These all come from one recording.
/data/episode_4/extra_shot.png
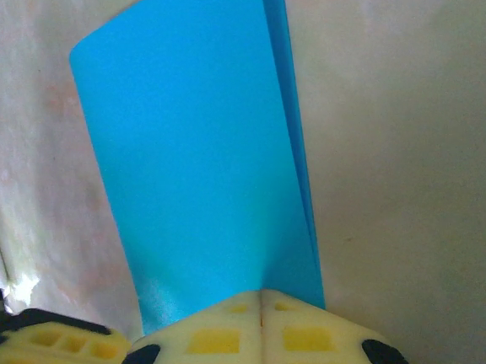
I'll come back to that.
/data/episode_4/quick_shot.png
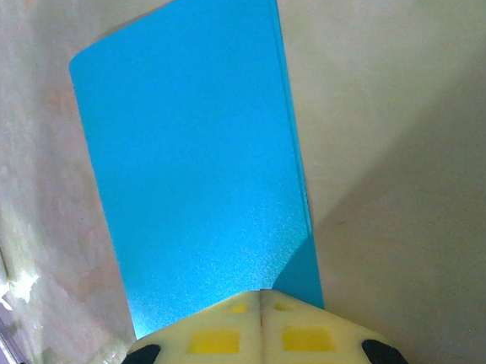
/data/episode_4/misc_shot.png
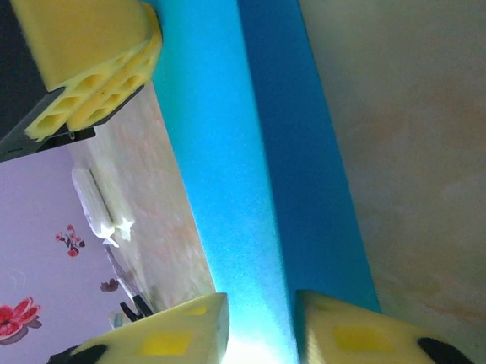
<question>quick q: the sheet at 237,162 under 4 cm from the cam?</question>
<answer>No.</answer>
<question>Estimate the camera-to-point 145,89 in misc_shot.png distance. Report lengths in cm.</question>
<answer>16.6 cm.</answer>
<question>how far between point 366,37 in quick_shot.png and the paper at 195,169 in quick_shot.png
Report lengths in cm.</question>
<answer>6.0 cm.</answer>
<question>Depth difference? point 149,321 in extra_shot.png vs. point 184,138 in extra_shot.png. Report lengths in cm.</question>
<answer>5.0 cm.</answer>
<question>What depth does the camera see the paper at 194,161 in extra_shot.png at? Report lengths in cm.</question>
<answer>10.2 cm.</answer>
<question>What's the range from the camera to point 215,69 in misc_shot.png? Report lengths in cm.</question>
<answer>9.2 cm.</answer>
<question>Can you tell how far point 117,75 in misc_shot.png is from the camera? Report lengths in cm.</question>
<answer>12.5 cm.</answer>
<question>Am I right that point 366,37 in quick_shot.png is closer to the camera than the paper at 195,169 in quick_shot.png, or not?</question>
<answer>Yes.</answer>
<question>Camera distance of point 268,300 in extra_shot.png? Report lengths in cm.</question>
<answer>8.3 cm.</answer>
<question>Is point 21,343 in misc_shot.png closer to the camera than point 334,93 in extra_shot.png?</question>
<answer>No.</answer>
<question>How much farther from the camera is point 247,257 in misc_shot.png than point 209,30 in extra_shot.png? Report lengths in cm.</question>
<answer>2.2 cm.</answer>
